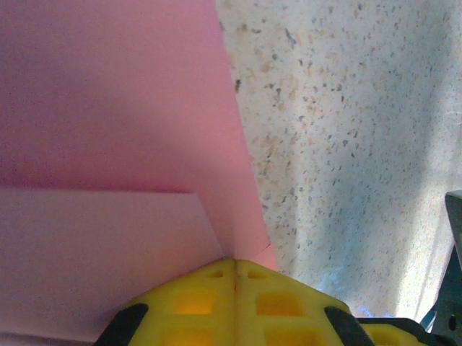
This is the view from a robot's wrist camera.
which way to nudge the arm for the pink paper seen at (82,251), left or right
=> left
